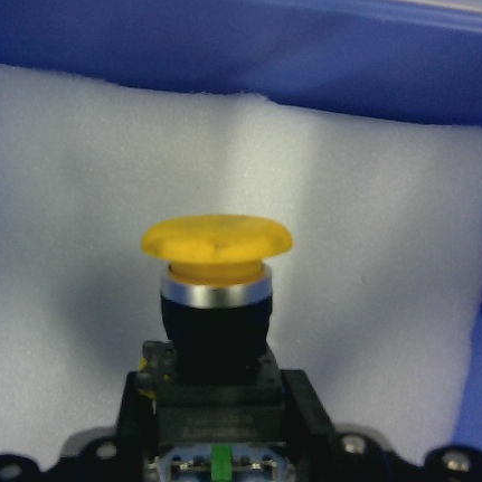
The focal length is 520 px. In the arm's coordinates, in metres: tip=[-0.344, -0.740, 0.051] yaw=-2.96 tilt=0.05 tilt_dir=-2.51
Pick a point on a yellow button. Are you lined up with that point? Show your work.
Yellow button: at (210, 249)
Going straight down, the gripper lands at: (215, 400)
Error right in the image ≈ -0.003 m
Error up in the image ≈ 0.050 m
Image right, in the arm's axes = (cos(yaw), sin(yaw)) = (cos(-2.96), sin(-2.96)) = (-0.984, -0.181)
Image up, in the arm's axes = (-sin(yaw), cos(yaw)) = (0.181, -0.984)
Move = error right × image right + error up × image up = -0.003 × (-0.984, -0.181) + 0.050 × (0.181, -0.984) = (0.012, -0.049) m
Target = tip + move = (-0.344, -0.740) + (0.012, -0.049) = (-0.332, -0.789) m
Length of the move = √(0.012² + (-0.049)²) = 0.050 m
Lined up (within 0.02 m)? 0.050 ≥ 0.02, so no
